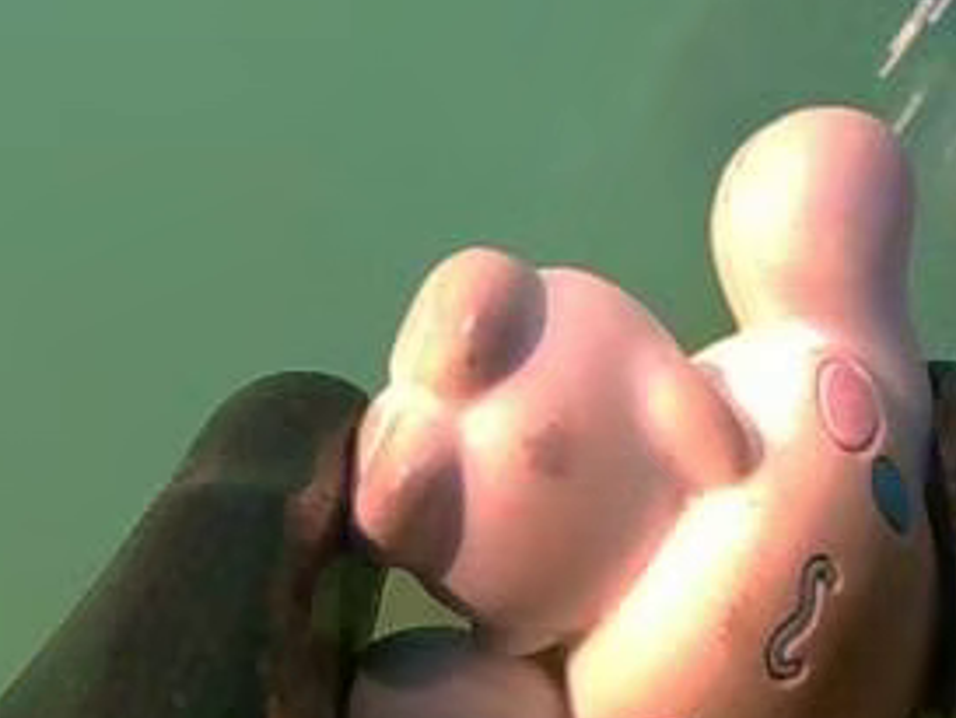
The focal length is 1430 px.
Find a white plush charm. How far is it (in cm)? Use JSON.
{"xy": [684, 544], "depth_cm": 8.3}
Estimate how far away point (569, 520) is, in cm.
8.2
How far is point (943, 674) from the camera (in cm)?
8.7
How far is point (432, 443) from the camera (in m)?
0.082
